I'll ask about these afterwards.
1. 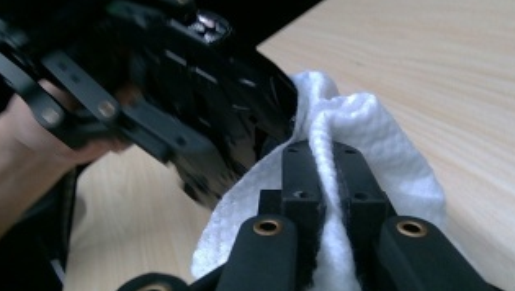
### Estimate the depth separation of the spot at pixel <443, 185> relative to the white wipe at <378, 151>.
78 mm

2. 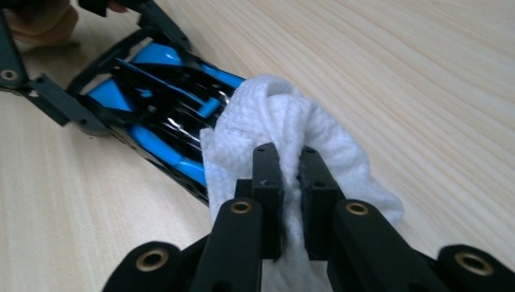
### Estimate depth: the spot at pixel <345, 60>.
176 mm

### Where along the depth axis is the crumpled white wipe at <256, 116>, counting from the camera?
111 mm

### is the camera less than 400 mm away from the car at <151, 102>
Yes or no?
yes

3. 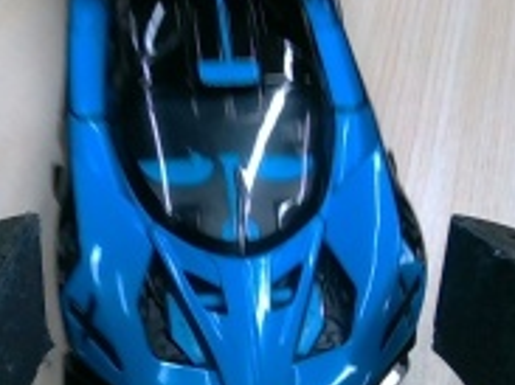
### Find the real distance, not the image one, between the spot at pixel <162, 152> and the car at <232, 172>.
13 mm

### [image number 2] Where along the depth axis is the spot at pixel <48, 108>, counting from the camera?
137 mm

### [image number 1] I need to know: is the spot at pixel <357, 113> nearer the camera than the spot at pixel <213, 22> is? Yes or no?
yes

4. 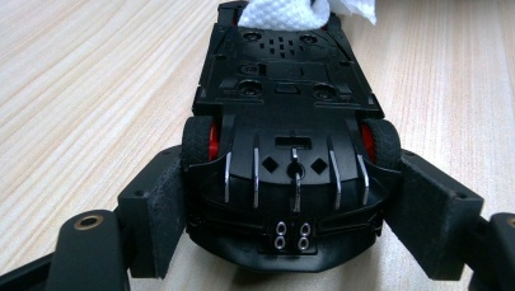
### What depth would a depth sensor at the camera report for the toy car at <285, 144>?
77 mm

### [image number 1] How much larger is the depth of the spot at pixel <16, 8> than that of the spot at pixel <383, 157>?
33 mm

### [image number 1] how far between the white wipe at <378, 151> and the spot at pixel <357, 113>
15 mm

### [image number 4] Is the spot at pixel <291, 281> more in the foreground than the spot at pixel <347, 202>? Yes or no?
no

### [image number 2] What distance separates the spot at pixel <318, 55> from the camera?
182 mm

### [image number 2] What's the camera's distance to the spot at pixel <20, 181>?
156 mm

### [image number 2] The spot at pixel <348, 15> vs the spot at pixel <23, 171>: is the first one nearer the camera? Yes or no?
no

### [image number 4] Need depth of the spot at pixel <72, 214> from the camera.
121 mm

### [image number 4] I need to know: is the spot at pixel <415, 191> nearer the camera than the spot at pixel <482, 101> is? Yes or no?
yes

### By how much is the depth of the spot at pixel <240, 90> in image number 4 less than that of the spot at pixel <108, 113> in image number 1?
47 mm

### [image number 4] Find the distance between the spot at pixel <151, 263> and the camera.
65 mm

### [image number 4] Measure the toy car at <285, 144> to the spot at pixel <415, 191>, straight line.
37 mm

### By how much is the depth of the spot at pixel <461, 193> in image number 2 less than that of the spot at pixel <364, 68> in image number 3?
49 mm

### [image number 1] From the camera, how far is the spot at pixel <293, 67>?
420 mm

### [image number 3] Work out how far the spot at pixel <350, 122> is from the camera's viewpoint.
123 mm

